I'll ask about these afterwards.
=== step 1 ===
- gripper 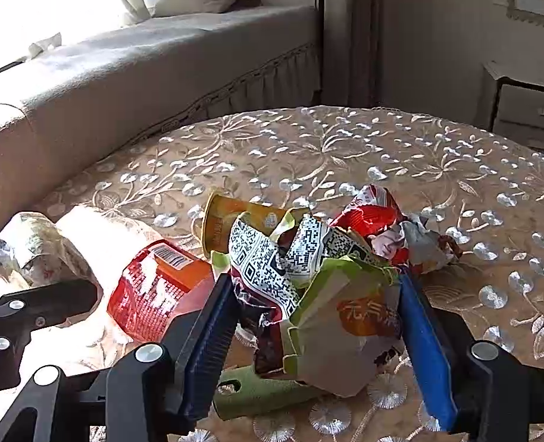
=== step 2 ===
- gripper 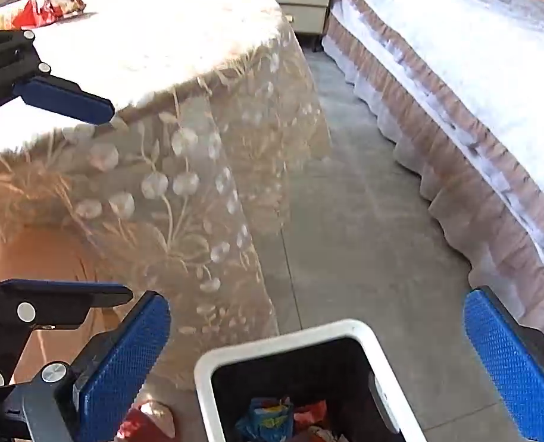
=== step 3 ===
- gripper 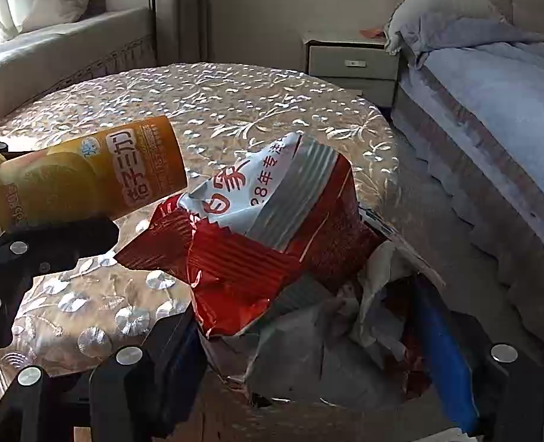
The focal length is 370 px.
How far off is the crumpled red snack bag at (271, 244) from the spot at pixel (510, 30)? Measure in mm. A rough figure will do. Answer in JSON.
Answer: {"result_mm": 1922}
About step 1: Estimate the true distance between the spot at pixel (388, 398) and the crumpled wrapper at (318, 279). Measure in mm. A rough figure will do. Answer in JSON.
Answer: {"result_mm": 141}
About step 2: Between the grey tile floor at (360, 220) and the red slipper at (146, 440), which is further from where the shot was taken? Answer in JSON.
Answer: {"result": "grey tile floor"}
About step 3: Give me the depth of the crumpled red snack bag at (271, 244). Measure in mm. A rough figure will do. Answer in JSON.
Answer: {"result_mm": 86}
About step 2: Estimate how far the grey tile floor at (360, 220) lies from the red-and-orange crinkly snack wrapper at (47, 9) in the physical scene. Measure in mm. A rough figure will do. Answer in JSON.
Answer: {"result_mm": 831}
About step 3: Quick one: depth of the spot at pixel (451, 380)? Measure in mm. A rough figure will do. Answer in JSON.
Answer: {"result_mm": 71}
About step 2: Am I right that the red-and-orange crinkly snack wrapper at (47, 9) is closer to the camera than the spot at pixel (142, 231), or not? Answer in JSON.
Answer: {"result": false}
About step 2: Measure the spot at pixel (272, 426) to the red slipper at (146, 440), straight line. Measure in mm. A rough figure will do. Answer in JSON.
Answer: {"result_mm": 215}
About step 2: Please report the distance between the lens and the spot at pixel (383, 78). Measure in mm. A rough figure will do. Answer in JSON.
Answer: {"result_mm": 1148}
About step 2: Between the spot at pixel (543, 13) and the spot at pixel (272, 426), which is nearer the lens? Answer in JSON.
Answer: {"result": "spot at pixel (272, 426)"}
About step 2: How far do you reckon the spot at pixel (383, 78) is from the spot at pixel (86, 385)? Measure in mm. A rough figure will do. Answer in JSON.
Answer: {"result_mm": 1271}
